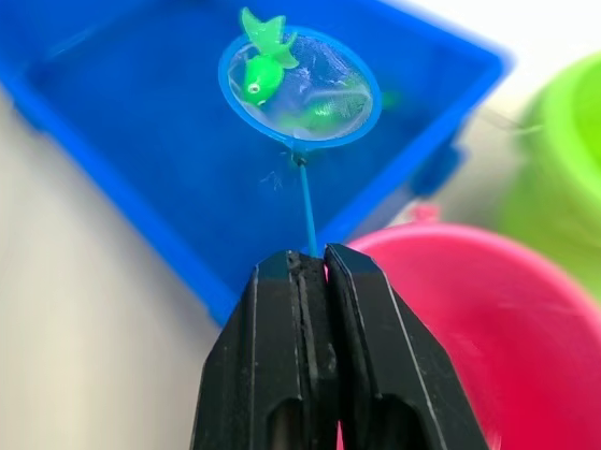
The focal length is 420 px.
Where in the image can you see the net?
(300, 88)

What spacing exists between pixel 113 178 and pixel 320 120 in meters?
0.10

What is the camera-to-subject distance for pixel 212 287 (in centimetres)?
16.9

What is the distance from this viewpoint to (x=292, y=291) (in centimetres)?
7.1

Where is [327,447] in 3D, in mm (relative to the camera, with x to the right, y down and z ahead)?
(4, 33, 61)

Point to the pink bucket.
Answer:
(506,327)

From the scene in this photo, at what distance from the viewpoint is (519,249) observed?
0.16 metres

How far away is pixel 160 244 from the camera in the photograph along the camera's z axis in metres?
0.18

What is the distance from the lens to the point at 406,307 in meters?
0.07

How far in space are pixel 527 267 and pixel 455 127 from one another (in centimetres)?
7.8

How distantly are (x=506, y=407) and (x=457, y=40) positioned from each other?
19.2 centimetres

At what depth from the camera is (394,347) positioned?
0.198ft

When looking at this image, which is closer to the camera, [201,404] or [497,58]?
[201,404]

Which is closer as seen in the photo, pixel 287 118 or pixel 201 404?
pixel 201 404

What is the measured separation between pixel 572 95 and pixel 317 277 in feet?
0.57

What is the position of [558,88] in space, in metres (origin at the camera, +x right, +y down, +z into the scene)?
(0.115, -0.061, 0.189)

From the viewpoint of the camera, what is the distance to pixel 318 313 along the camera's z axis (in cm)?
7.0

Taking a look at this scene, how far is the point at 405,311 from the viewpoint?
0.218ft

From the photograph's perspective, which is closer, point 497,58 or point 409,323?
point 409,323
